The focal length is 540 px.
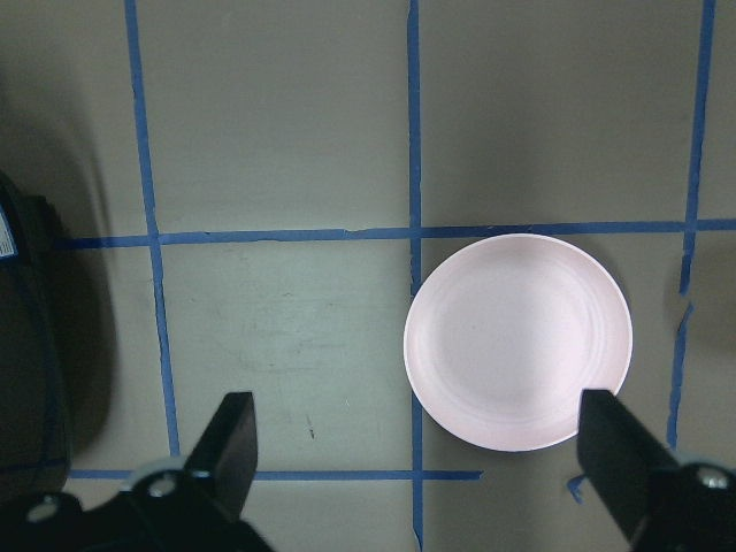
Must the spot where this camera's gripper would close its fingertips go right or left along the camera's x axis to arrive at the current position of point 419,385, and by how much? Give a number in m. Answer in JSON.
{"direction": "right", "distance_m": 0.026}

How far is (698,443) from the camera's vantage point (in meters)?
0.510

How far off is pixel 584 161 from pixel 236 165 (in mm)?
306

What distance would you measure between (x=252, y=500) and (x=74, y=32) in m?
0.466

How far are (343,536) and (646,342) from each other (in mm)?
352

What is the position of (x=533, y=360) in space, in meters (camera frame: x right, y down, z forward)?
(0.144, 0.080, 0.498)

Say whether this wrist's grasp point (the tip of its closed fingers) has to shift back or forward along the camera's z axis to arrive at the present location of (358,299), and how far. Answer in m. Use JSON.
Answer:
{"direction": "forward", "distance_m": 0.340}

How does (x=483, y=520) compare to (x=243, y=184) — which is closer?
(x=243, y=184)

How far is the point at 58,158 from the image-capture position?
485mm

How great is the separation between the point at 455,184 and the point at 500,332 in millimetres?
141

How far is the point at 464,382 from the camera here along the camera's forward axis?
50.2 centimetres

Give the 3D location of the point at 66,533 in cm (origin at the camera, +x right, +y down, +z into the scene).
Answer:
(-5.3, 4.4, 9.0)

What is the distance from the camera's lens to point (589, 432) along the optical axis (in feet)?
0.452

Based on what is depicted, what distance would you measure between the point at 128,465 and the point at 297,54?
0.430 m

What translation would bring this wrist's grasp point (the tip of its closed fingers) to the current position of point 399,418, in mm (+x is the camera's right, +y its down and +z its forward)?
(10, 100, 360)

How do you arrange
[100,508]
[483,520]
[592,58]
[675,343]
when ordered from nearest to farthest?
1. [100,508]
2. [592,58]
3. [675,343]
4. [483,520]

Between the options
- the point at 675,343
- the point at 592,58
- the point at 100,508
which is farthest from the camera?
the point at 675,343

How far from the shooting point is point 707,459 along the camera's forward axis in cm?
51.3

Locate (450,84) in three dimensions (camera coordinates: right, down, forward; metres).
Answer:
(0.062, -0.162, 0.460)

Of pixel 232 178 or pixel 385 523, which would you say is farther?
pixel 385 523

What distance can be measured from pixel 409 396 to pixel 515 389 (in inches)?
3.91

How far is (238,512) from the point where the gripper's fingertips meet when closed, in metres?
0.057

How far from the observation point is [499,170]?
0.472 meters

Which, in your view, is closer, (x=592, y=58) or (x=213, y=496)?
(x=213, y=496)

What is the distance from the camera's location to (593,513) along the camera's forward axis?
528 mm

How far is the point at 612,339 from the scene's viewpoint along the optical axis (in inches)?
18.82

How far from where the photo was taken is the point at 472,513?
534 mm
